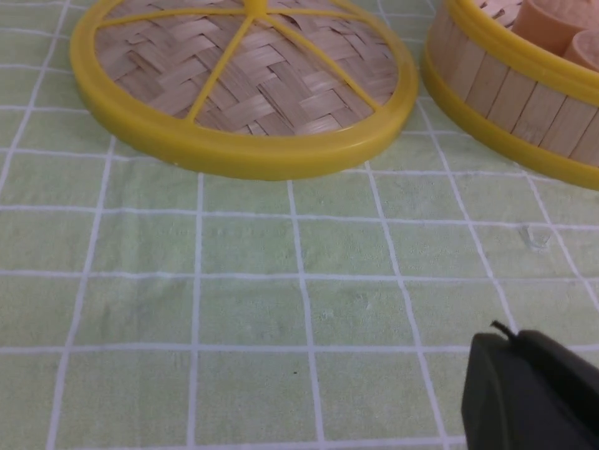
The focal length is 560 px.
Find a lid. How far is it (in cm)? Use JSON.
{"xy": [280, 95], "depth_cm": 32.7}
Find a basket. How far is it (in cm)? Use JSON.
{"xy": [588, 127], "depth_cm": 31.7}
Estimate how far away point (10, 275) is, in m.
0.239
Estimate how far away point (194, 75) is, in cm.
32.8
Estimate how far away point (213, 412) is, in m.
0.210
